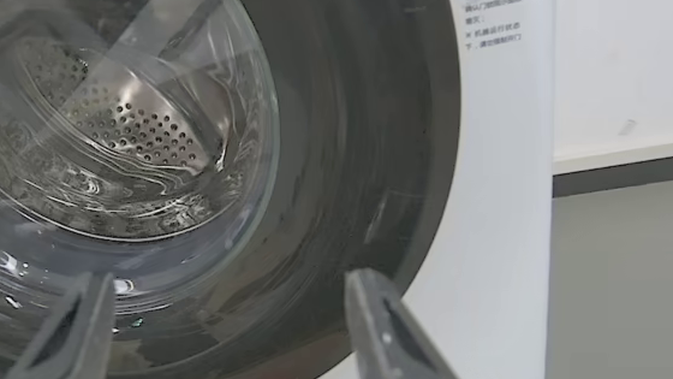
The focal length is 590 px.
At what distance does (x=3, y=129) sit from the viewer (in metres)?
0.42

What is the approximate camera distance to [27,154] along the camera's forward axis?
1.413 ft

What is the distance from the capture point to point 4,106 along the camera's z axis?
0.41 metres

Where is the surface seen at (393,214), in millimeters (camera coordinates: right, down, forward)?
(32, 15, 366)

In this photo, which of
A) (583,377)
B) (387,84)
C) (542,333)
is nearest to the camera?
(387,84)

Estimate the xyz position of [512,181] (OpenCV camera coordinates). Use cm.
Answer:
(10.8, -0.4, 40.5)

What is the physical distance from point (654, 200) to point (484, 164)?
2.505 ft

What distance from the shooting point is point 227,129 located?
422mm

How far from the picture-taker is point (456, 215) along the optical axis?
16.31 inches

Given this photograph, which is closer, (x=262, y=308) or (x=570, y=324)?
(x=262, y=308)

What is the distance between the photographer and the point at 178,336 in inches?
17.09

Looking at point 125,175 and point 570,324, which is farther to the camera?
point 570,324

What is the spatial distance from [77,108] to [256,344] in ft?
0.72

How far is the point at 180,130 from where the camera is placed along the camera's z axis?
431mm

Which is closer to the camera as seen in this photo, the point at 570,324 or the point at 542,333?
the point at 542,333

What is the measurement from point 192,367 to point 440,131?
25.3cm

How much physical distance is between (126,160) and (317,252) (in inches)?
6.60

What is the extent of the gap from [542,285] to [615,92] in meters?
0.68

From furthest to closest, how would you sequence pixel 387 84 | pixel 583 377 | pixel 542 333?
1. pixel 583 377
2. pixel 542 333
3. pixel 387 84

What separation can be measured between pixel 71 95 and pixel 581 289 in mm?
735

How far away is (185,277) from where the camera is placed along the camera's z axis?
17.20 inches

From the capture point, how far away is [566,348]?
31.18 inches

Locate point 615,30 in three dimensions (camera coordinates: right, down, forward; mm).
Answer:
(397, -227, 976)
